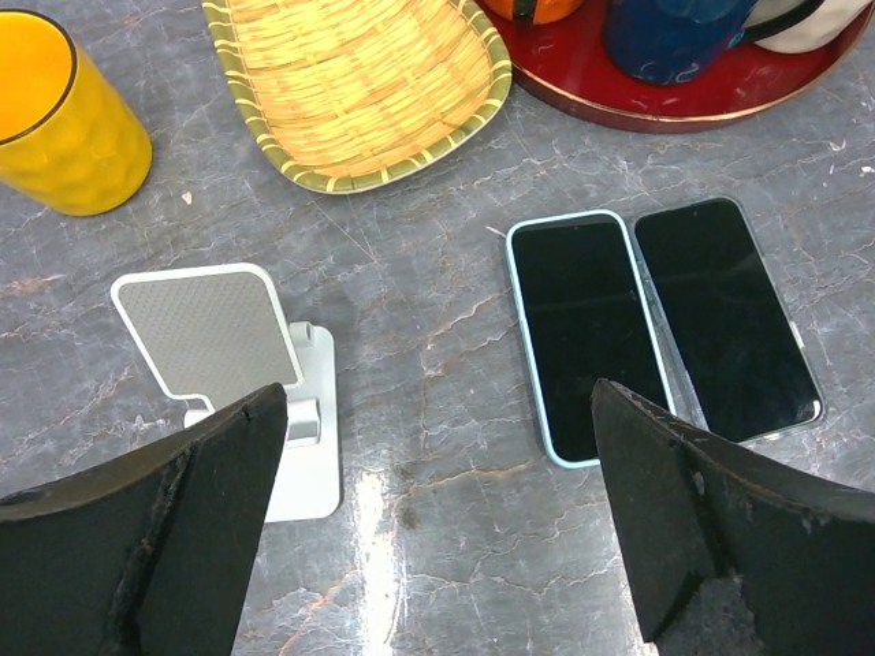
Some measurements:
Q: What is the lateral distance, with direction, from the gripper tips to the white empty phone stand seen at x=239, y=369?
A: 0.090 meters to the left.
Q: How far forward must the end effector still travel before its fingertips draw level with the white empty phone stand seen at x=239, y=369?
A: Approx. 0.058 meters.
